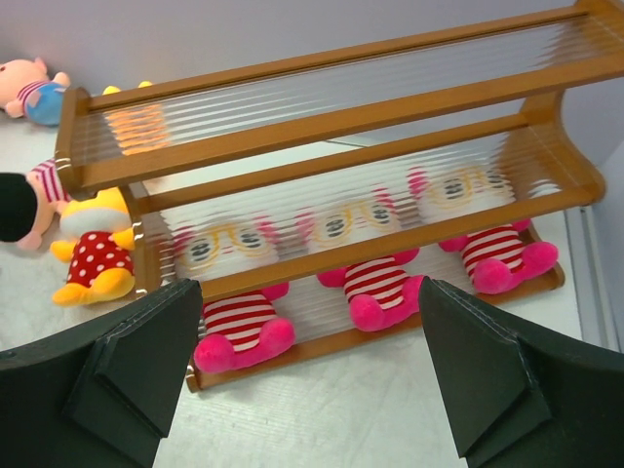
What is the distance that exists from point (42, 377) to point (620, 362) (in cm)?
10.1

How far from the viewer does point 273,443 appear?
42.8 centimetres

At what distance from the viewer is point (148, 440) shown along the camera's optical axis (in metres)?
0.107

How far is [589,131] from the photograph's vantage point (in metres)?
0.585

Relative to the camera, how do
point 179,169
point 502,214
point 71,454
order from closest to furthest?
point 71,454 → point 179,169 → point 502,214

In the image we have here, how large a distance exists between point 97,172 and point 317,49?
0.427 metres

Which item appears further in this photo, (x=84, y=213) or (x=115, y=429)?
(x=84, y=213)

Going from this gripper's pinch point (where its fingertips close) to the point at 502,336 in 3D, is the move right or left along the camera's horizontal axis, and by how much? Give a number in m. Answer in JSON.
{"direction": "right", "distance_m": 0.046}

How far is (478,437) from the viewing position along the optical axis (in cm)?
9.8

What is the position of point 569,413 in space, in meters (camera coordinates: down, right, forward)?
(0.030, 0.043, 0.063)

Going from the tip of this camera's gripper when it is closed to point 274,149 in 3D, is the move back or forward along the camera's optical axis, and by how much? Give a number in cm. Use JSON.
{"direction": "forward", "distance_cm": 14.2}

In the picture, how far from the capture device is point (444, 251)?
51.5cm

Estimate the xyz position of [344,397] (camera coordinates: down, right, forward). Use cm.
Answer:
(19.5, 4.1, 45.2)

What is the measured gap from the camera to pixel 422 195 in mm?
511

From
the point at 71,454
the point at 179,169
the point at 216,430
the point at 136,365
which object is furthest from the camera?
the point at 216,430

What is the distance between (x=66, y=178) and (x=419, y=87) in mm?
276

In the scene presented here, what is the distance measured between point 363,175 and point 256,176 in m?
0.136

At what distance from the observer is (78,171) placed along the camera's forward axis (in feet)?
0.864

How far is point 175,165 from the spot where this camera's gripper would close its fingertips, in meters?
0.177

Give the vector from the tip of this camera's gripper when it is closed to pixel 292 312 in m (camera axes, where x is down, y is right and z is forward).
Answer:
(0.086, -0.021, 0.357)

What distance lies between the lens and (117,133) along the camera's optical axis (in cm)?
29.9

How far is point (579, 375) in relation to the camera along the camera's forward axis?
60 millimetres

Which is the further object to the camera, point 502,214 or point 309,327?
point 309,327

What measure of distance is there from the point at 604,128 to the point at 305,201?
474 mm

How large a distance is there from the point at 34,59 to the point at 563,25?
88.8 centimetres

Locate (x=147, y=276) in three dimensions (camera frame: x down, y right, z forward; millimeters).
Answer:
(41, -154, 362)

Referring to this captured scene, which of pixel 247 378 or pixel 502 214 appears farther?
pixel 247 378
